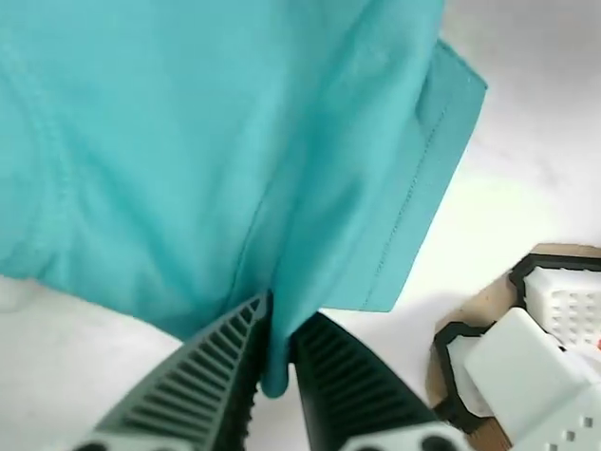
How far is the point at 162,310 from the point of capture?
17.3cm

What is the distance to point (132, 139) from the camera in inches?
5.85

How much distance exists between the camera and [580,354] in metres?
0.23

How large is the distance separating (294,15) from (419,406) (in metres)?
0.12

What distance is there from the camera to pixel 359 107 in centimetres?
14.1

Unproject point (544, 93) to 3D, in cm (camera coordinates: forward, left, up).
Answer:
(17.4, -9.9, 5.3)

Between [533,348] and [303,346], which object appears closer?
[303,346]

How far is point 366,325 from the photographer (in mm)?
223

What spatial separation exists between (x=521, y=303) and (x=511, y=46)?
0.14m

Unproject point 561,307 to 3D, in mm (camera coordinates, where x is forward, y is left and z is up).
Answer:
(216, -132, -41)

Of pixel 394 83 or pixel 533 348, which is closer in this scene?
pixel 394 83

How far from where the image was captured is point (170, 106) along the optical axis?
0.15m

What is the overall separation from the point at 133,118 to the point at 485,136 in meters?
0.14

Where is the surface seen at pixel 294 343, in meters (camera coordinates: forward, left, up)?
(0.113, 0.001, -0.031)

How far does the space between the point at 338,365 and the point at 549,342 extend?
139 mm

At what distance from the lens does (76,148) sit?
148mm

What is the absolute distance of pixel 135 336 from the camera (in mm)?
200

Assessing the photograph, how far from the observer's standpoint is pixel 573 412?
0.15 m

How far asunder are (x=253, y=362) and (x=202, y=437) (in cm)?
3.0

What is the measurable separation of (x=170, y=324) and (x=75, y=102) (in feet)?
0.29

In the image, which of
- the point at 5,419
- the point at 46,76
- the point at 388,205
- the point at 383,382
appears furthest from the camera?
the point at 5,419

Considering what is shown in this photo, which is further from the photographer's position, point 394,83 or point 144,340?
point 144,340

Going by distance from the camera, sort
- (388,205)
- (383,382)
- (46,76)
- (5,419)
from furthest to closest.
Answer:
1. (5,419)
2. (388,205)
3. (46,76)
4. (383,382)
